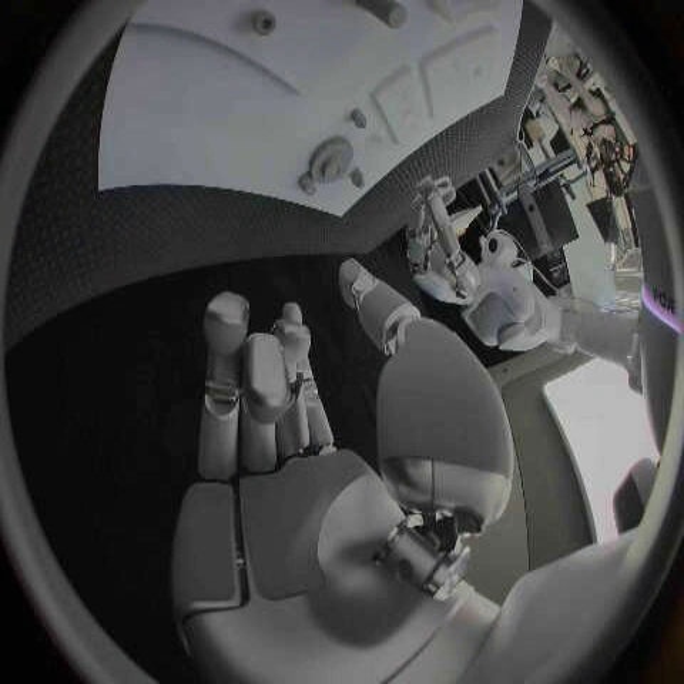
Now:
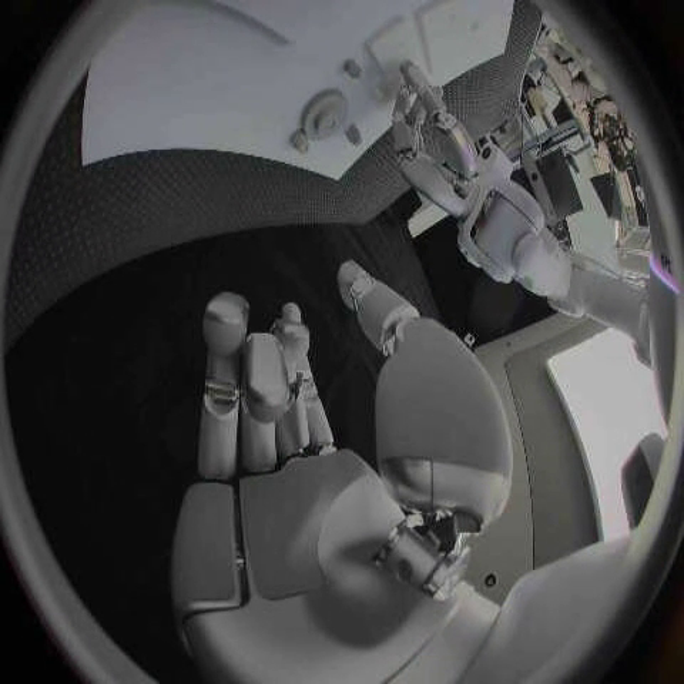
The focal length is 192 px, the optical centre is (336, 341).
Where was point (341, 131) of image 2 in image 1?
[345, 175]
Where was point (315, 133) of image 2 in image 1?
[321, 177]
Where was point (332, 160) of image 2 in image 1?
[337, 200]
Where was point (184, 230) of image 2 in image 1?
[194, 258]
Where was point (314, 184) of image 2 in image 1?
[318, 220]
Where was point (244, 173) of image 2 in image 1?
[253, 210]
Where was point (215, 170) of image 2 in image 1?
[227, 207]
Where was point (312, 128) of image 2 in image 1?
[319, 173]
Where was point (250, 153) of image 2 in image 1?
[260, 193]
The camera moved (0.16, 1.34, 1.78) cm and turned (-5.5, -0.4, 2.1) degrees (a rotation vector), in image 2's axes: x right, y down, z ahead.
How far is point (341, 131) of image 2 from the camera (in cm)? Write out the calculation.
In image 1: (345, 175)
Lens distortion: too large to triangulate
Depth ≈ 21.8 cm
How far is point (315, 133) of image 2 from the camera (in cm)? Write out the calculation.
In image 1: (321, 177)
Lens distortion: too large to triangulate
Depth ≈ 17.8 cm
